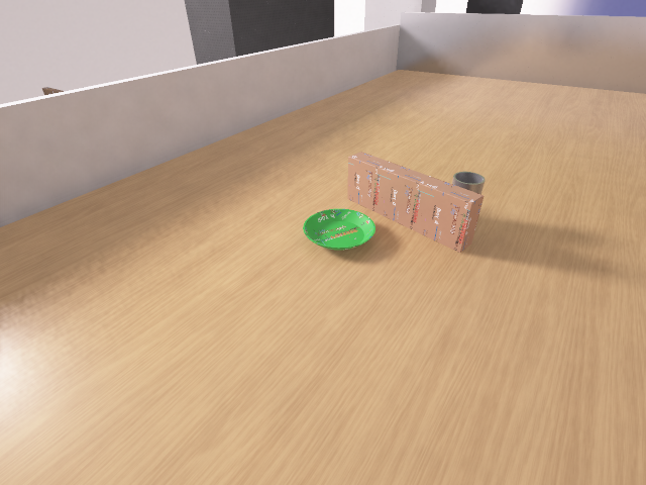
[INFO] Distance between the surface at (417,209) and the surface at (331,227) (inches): 5
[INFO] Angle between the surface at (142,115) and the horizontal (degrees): 90
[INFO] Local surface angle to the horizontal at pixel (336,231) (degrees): 0
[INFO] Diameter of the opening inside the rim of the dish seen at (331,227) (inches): 4
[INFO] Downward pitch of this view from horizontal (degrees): 35
